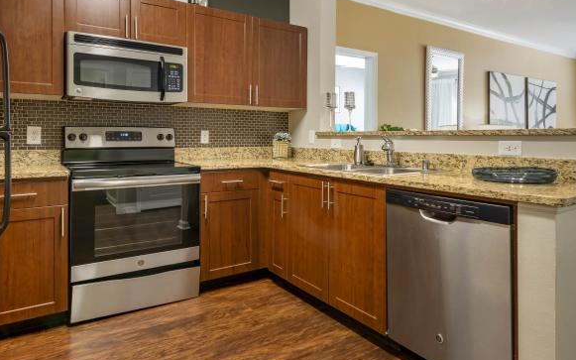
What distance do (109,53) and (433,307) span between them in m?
2.37

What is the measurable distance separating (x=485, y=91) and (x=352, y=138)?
3420 millimetres

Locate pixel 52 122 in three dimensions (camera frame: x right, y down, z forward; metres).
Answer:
(-1.59, -0.39, 2.76)

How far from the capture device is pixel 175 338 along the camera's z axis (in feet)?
7.44

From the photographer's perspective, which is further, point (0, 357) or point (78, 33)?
point (78, 33)

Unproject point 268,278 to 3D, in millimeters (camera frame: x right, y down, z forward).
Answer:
(-151, 754, 3201)

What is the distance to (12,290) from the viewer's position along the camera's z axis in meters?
2.24

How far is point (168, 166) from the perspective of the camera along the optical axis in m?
2.84

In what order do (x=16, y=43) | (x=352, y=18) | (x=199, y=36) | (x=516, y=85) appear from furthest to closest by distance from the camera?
1. (x=516, y=85)
2. (x=352, y=18)
3. (x=199, y=36)
4. (x=16, y=43)

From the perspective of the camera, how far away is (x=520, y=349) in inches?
59.0

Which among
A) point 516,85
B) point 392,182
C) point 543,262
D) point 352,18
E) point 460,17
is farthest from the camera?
point 516,85

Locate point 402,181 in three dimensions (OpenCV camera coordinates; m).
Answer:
(0.54, 0.01, 1.91)

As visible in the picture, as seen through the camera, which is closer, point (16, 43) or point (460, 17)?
point (16, 43)

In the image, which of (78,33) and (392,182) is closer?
(392,182)

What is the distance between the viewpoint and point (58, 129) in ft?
9.14

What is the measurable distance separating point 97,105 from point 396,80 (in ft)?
10.3

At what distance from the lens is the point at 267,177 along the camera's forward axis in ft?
10.0

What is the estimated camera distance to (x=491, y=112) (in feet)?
18.2

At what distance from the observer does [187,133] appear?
130 inches

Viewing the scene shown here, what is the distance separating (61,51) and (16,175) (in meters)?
0.83

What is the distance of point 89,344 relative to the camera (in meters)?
2.22

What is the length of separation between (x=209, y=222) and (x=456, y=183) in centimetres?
173

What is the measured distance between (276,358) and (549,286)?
1.28 m
